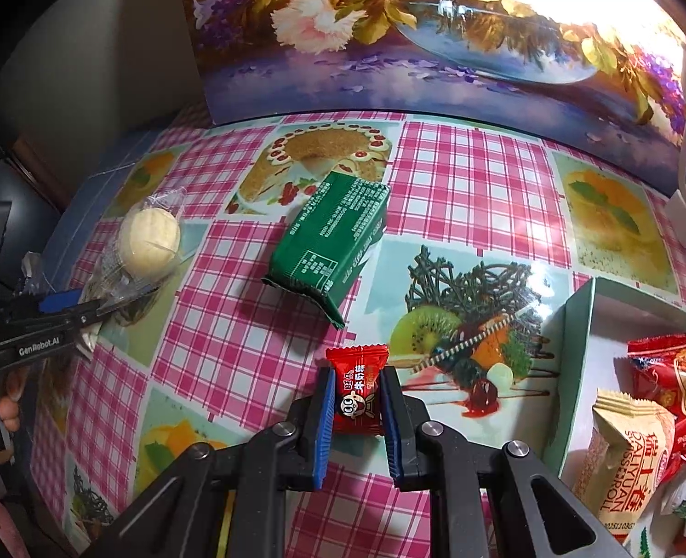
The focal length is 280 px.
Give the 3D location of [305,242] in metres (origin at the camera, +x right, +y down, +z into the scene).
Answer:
(-0.018, -0.018, 0.139)

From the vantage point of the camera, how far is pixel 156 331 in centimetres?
16.6

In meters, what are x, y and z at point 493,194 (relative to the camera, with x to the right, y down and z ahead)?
(0.097, -0.057, 0.161)

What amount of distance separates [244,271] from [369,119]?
0.168 metres

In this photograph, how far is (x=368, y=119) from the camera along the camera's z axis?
0.222 meters

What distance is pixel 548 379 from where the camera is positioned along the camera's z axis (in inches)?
4.17

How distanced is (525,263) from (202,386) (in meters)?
0.198

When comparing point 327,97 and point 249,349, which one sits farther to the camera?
point 327,97

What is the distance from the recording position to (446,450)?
61 millimetres

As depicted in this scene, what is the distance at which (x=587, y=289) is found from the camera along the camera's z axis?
9.3cm

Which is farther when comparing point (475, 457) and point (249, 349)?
point (249, 349)

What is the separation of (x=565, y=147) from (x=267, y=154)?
0.267 meters

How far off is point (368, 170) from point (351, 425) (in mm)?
161

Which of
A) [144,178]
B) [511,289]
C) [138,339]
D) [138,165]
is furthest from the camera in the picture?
[138,165]

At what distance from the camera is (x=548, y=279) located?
0.128m

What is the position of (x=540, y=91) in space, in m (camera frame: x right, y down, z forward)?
(0.159, -0.160, 0.152)

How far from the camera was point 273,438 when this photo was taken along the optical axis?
0.069 metres

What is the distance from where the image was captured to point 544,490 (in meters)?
0.041

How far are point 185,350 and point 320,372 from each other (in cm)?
10.1

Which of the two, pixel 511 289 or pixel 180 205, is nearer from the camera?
pixel 511 289

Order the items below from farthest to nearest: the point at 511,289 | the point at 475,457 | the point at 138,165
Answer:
the point at 138,165 > the point at 511,289 > the point at 475,457

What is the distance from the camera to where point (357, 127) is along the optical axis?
0.217 meters

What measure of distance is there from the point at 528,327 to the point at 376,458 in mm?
99
